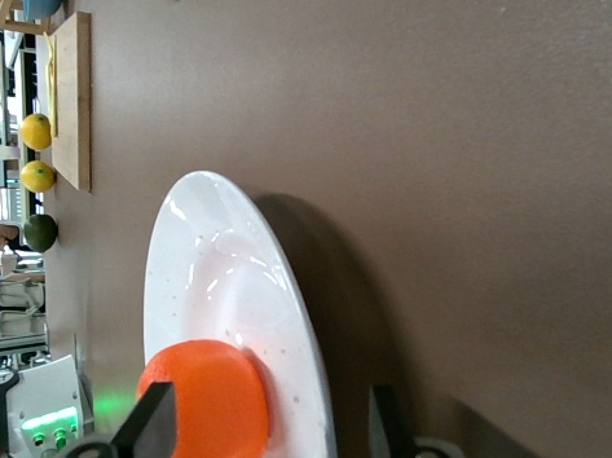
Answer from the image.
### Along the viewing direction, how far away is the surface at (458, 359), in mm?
156 mm.

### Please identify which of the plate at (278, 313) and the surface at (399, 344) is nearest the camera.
The surface at (399, 344).

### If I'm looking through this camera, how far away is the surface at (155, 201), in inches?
16.9 in.

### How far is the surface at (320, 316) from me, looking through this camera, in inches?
8.7 in.

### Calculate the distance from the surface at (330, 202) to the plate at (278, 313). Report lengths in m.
0.062 m.

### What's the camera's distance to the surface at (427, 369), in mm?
167 mm.

